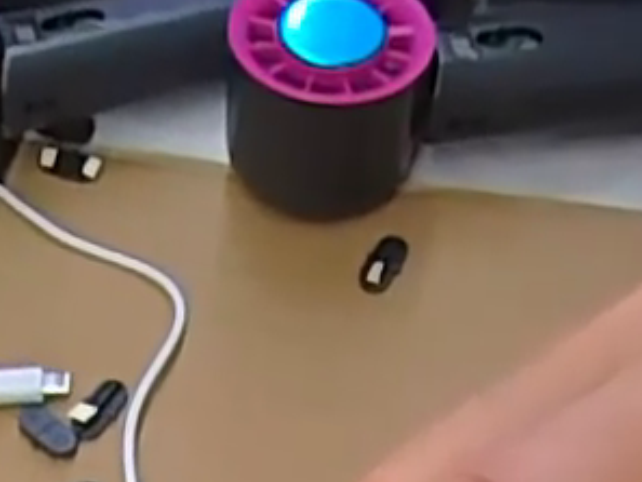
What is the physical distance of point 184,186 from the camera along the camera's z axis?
433 mm

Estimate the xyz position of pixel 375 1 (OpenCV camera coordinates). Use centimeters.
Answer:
(1.5, -6.9, 40.9)

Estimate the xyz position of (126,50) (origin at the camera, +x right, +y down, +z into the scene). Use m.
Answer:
(-0.059, -0.057, 0.422)

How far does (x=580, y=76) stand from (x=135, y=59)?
0.132 metres

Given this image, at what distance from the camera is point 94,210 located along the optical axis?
433 mm

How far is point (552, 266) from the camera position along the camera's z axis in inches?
16.46

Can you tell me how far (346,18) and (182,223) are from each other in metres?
0.081

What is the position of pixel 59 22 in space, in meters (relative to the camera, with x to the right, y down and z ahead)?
(-0.080, -0.067, 0.426)

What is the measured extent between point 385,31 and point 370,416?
10.7 centimetres

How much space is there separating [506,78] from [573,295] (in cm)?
6.6

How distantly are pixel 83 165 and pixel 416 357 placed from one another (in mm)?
121

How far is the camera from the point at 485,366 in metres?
0.404

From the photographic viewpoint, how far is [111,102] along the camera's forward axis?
43.3 cm

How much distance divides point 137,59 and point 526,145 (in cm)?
12.0

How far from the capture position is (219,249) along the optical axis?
1.394 ft

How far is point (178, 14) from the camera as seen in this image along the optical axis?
1.392 ft

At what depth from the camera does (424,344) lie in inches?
15.96

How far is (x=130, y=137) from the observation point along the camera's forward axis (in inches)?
17.38
